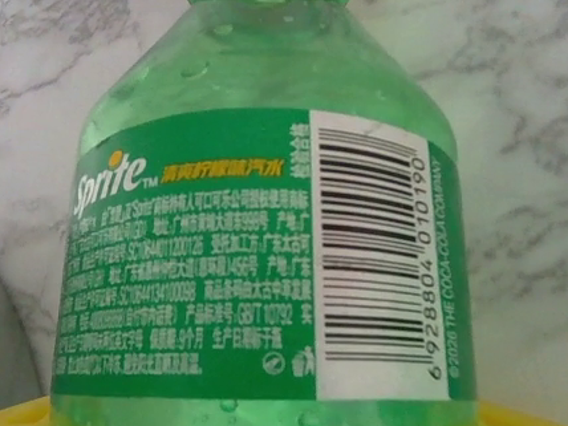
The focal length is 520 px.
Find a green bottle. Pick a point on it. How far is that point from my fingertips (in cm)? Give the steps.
Where the fingertips would meet: at (263, 420), depth ≈ 9.3 cm
Green bottle: at (264, 374), depth ≈ 5.9 cm
Ahead = object depth − fingertip depth = 5.9 − 9.3 = -3.4 cm
Right of the fingertips ≈ 0.0 cm
Down from the fingertips ≈ -1.8 cm
Distance = √(ahead² + right² + down²) = √((-3.4)² + 0.0² + (-1.8)²) = 3.8 cm
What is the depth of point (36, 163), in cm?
15.9
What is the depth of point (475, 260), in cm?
9.8
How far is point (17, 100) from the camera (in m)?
0.170
